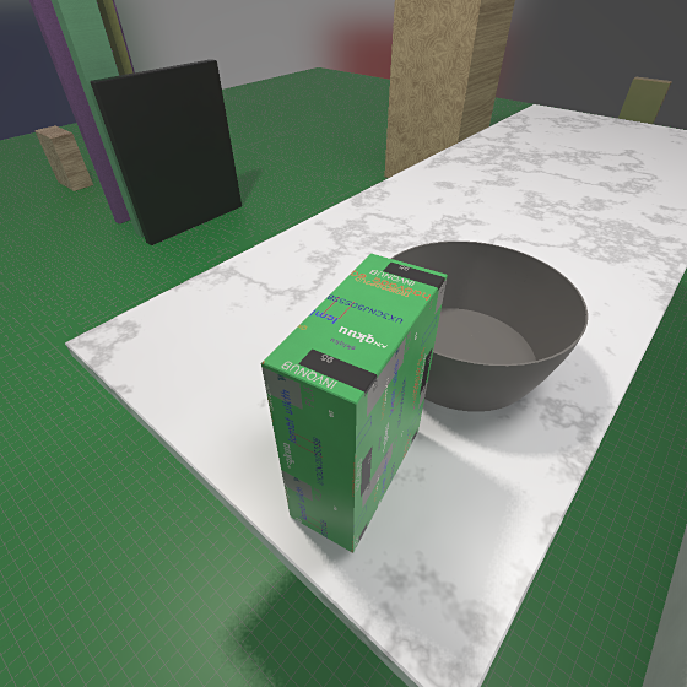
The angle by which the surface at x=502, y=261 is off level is 81 degrees.
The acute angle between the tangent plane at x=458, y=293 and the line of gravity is 18 degrees.
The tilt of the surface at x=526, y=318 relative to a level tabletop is 72 degrees.
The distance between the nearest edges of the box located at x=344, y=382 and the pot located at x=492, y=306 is 2.1 cm.
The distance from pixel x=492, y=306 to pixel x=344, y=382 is 43.5 cm.
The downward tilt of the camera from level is 42 degrees.
